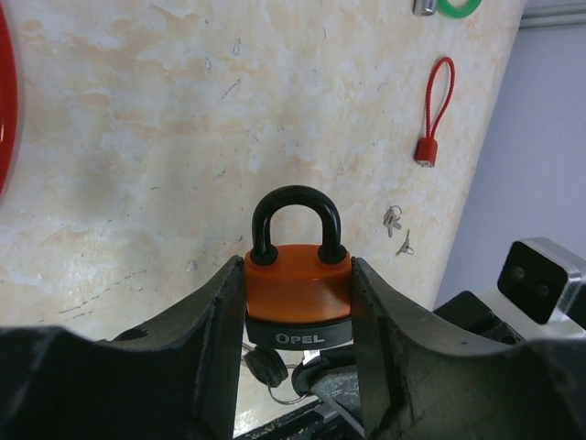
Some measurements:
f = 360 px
To get the padlock onto the black shackle, is the required image direction down or up?
=> Up.
Quick one: the padlock narrower than 70 mm?
=> Yes.
